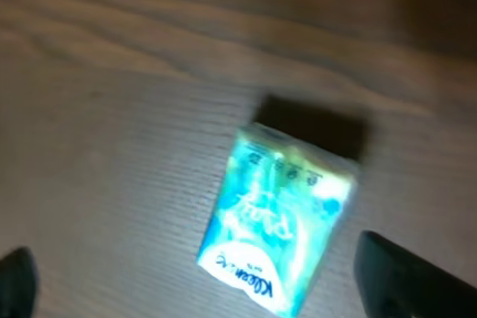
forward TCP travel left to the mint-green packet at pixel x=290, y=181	1.9 inches
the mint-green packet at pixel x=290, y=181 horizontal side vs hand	Right
